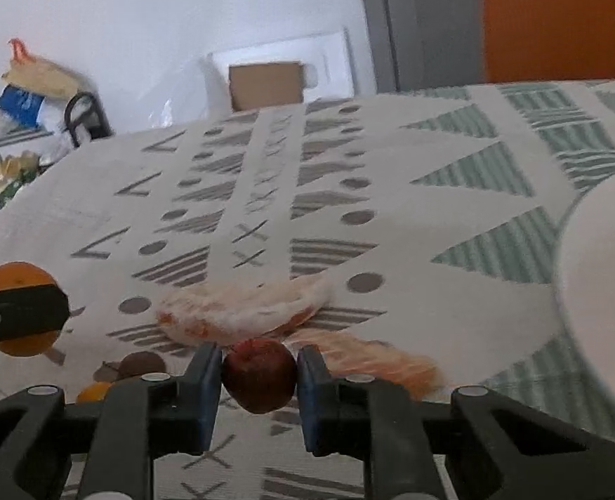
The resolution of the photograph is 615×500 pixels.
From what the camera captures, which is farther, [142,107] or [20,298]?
[142,107]

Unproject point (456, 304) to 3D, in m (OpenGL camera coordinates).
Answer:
(0.069, -0.025, -0.235)

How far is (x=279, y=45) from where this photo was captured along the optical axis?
1570 mm

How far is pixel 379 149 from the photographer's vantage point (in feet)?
1.216

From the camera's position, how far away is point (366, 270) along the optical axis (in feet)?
0.878

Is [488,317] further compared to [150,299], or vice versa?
[150,299]

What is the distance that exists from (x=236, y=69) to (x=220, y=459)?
5.164ft

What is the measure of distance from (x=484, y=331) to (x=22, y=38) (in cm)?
200.0

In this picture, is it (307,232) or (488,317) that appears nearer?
(488,317)

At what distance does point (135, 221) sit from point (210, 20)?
142.3cm

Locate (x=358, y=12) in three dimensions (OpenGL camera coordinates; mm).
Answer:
(167, 730, -1502)

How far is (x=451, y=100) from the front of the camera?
0.427 metres

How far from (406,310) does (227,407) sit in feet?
0.304

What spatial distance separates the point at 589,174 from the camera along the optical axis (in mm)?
296

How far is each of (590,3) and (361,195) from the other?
535mm

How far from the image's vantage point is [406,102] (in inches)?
17.31

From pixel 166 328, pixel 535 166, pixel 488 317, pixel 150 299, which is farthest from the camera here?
pixel 535 166

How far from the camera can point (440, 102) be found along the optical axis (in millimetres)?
429

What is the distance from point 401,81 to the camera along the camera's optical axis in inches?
62.95

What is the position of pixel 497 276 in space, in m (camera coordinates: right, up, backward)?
(0.092, -0.013, -0.243)

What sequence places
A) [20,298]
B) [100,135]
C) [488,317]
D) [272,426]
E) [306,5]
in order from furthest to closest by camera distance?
1. [100,135]
2. [306,5]
3. [488,317]
4. [272,426]
5. [20,298]

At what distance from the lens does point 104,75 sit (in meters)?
1.707

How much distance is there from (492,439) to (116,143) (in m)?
0.511
